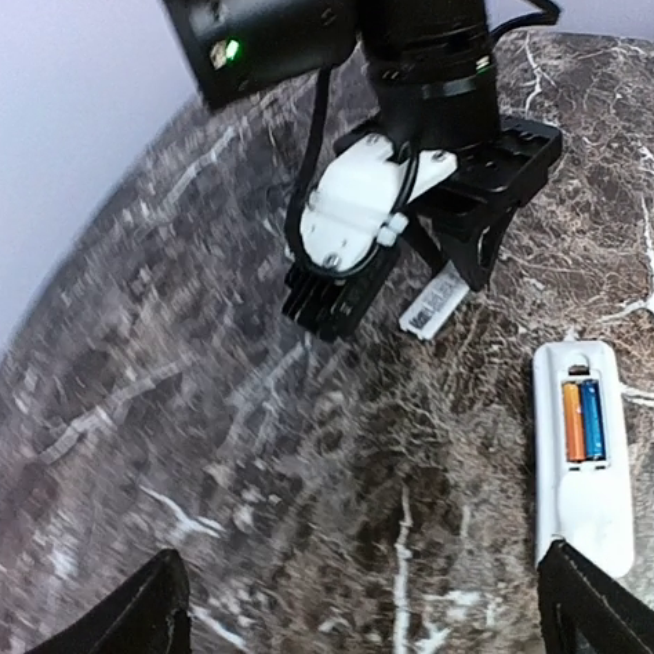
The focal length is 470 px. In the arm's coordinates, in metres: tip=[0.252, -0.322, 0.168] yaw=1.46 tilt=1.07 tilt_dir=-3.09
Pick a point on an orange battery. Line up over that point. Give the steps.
Orange battery: pixel (576, 446)
Where the gripper would land: (449, 599)
Error right in the image ≈ 0.074 m
Error up in the image ≈ 0.067 m
Image right, in the arm's axes = (cos(yaw), sin(yaw)) = (cos(1.46), sin(1.46)) = (0.111, 0.994)
Image up, in the arm's axes = (-sin(yaw), cos(yaw)) = (-0.994, 0.111)
Move = error right × image right + error up × image up = 0.074 × (0.111, 0.994) + 0.067 × (-0.994, 0.111) = (-0.058, 0.081) m
Goal = tip + move = (0.252, -0.322) + (-0.058, 0.081) = (0.194, -0.241) m
Distance to move = √((-0.058)² + 0.081²) = 0.100 m
Lined up to begin with (within 0.02 m)? 0.100 ≥ 0.02, so no
